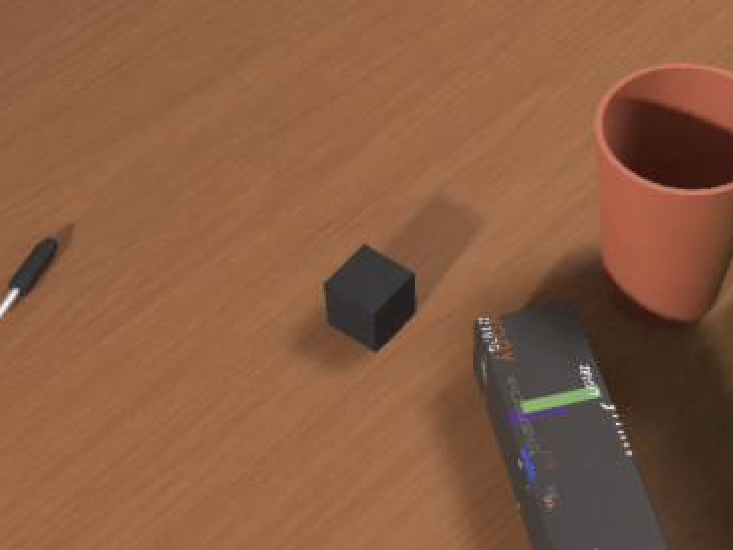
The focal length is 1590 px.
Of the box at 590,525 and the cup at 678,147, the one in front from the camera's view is the box.
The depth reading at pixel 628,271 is 72.8cm.
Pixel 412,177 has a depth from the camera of 82.4cm.
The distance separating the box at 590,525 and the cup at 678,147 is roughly 19.6cm.
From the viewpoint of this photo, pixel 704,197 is 66.7cm away.
